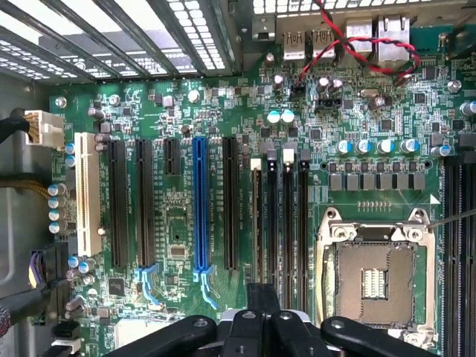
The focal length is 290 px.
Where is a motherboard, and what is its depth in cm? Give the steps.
Pixel: (212, 186)
Edge pixels: (56, 193), (444, 190)
Apparent size = sqrt((444 - 56)^2 + (193 - 190)^2) = 388 px
True size ≈ 26.8 cm
Distance = focal length * true size / apparent size = 290 * 26.8 / 388 = 20.0 cm
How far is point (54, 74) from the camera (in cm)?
19.4
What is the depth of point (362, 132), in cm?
19.4
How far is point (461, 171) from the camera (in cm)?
18.7
